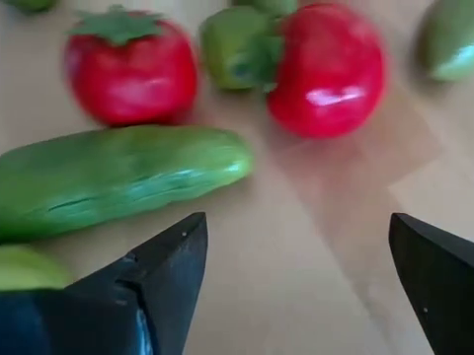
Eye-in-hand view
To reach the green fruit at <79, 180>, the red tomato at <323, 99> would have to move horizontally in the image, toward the left.
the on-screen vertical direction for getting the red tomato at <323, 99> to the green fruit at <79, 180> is down
